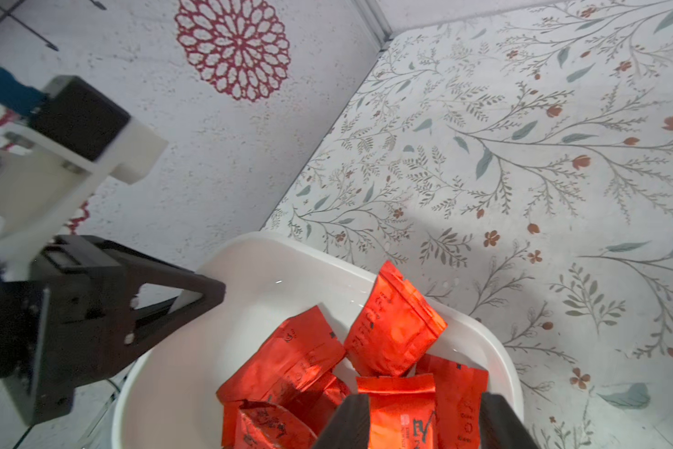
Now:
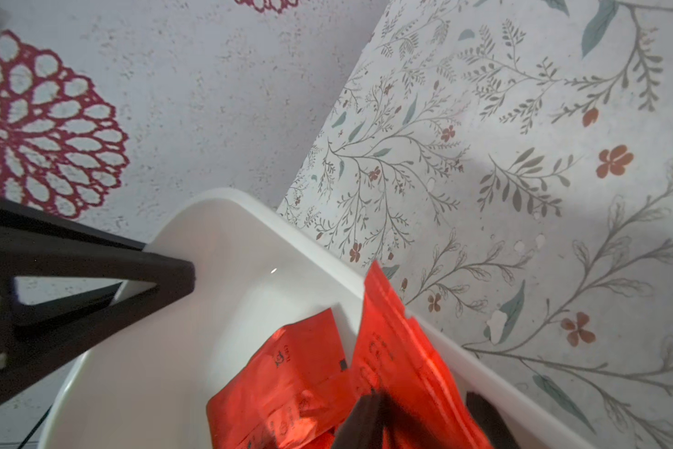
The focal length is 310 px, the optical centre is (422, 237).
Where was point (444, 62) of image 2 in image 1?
[393, 164]
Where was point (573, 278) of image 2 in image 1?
[473, 300]
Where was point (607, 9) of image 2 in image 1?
[487, 155]
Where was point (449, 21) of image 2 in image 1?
[396, 136]
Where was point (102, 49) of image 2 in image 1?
hidden
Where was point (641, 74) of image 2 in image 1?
[503, 194]
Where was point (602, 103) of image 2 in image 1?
[486, 206]
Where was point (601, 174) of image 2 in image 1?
[485, 245]
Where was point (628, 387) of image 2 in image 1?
hidden
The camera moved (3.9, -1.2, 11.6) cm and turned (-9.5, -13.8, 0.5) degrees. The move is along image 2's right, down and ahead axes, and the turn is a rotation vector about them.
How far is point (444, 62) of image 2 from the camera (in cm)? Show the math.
Match in image 1: (393, 164)
Lens distortion: small, but non-square pixels can throw off triangulation
Estimated depth ≈ 29.2 cm
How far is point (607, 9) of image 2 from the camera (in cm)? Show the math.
Match in image 1: (487, 155)
Lens distortion: small, but non-square pixels can throw off triangulation
Estimated depth ≈ 18.9 cm
